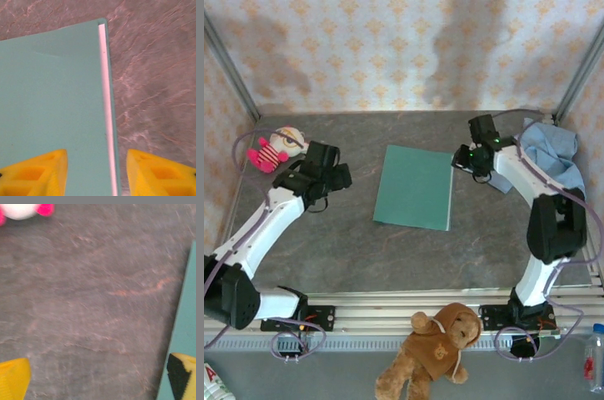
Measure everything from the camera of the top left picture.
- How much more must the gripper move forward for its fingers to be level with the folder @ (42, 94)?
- 14.9 centimeters
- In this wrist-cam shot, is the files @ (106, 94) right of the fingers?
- Yep
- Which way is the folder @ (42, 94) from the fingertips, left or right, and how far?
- Left 8.3 centimeters
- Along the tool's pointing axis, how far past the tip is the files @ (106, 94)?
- 11.9 centimeters
